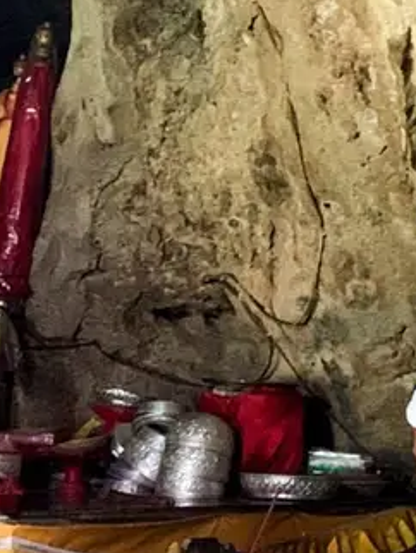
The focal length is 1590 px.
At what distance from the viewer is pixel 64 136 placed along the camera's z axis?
792 cm

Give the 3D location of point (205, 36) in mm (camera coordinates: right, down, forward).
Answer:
(-12, -1120, 7415)

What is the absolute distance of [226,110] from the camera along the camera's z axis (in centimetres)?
735

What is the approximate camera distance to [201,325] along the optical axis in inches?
301

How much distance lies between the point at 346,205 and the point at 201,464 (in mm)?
1446

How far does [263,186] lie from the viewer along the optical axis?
23.9 ft

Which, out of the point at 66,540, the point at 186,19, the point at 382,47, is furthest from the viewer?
the point at 186,19

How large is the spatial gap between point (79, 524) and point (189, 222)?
270 cm

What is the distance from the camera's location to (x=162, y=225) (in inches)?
299

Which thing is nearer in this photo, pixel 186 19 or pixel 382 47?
pixel 382 47

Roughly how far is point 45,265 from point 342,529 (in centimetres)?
236

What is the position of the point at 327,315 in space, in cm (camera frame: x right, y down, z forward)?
(54, 17, 718)

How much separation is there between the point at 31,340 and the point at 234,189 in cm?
128

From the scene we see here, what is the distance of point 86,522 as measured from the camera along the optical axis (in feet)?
16.7

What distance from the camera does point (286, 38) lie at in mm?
6779

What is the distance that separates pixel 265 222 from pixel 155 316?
2.53ft

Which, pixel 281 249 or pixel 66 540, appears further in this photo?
pixel 281 249

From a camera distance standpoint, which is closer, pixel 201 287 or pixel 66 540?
pixel 66 540

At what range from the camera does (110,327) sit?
25.1 ft

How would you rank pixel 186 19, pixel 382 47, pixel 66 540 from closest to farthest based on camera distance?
pixel 66 540, pixel 382 47, pixel 186 19

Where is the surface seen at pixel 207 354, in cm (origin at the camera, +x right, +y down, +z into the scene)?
(0, 37, 760)

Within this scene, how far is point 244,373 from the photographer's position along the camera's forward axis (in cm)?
751

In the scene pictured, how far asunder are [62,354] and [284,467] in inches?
60.7
